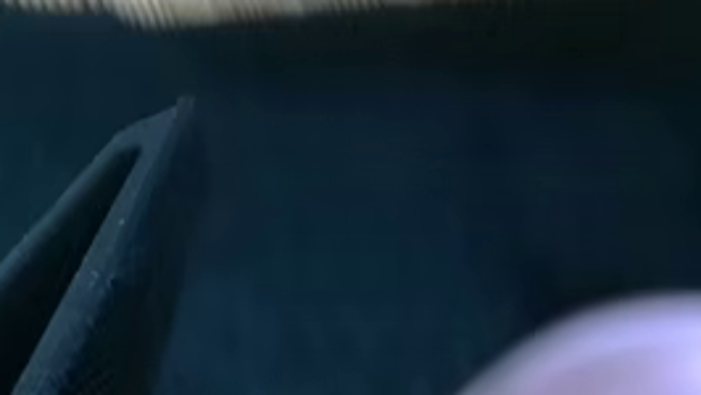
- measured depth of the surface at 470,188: 25.4 cm
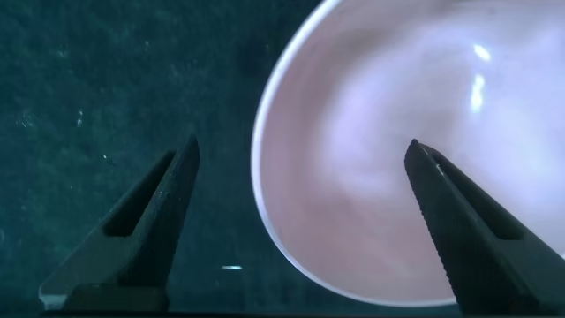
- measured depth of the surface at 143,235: 8.5 cm
